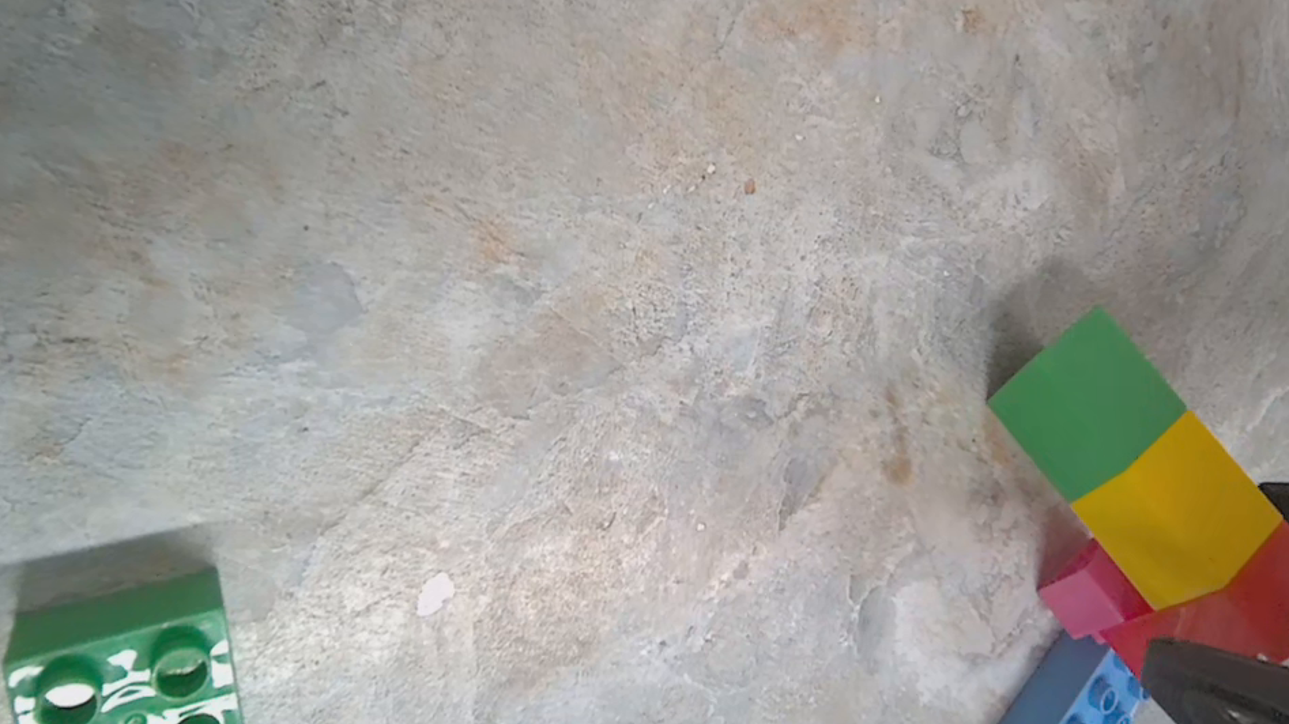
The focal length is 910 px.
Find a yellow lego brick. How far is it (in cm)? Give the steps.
Position in the image: (1178, 515)
Opposite edges: (1120, 567), (1242, 469)
Span in the image = sqrt((1242 - 1120)**2 + (567 - 469)**2) = 156 px
True span ~ 4.3 cm
Depth = focal length * true span / span in the image = 910 * 4.3 / 156 = 25.1 cm
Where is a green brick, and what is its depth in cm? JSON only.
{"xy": [116, 667], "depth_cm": 15.6}
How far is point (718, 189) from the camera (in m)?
0.22
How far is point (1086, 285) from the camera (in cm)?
30.5
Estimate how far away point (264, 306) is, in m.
0.17
